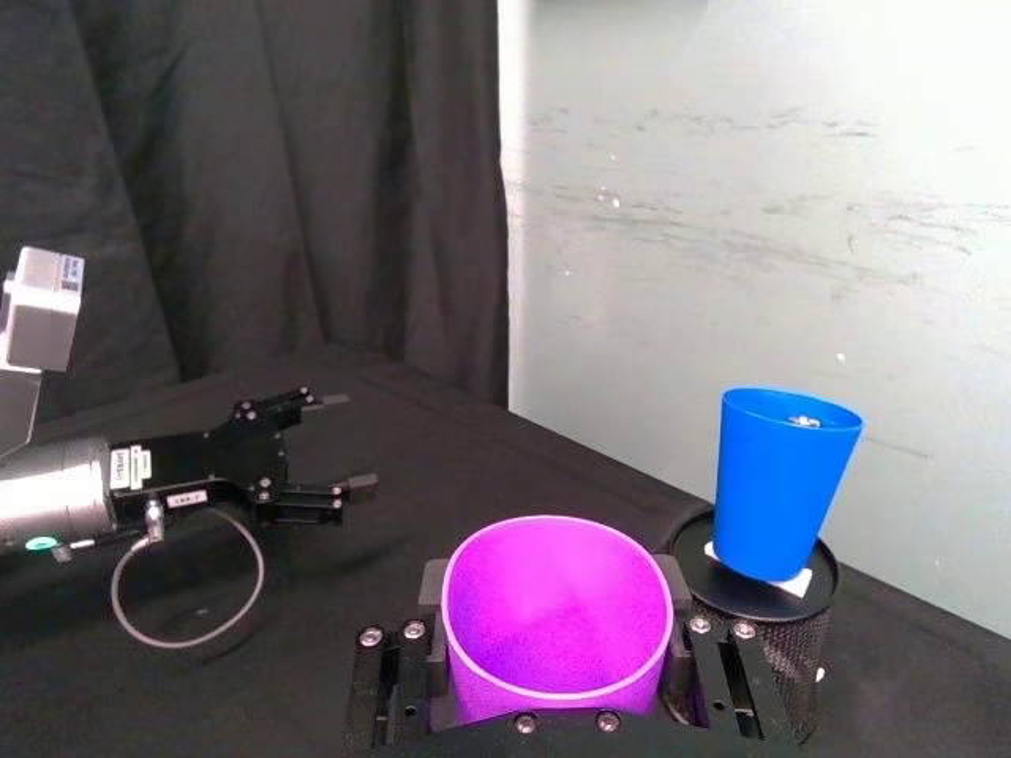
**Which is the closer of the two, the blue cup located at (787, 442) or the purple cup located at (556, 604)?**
The purple cup

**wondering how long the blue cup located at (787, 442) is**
Approximately 92 mm

